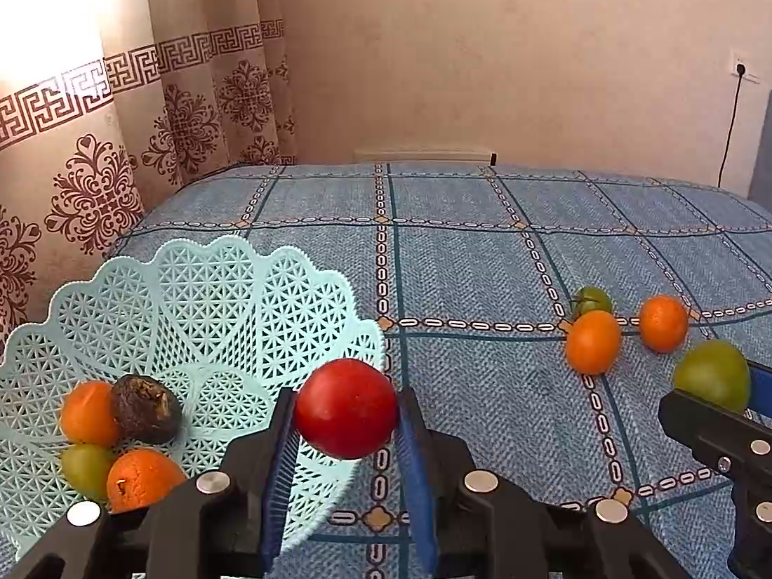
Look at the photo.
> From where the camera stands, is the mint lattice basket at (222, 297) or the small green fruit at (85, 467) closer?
The small green fruit.
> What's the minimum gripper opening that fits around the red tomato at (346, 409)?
0.028 m.
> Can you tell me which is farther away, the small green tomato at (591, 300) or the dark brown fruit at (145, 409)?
The small green tomato.
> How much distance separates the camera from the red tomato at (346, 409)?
0.107 m.
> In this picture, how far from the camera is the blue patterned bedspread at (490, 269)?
0.317 m.
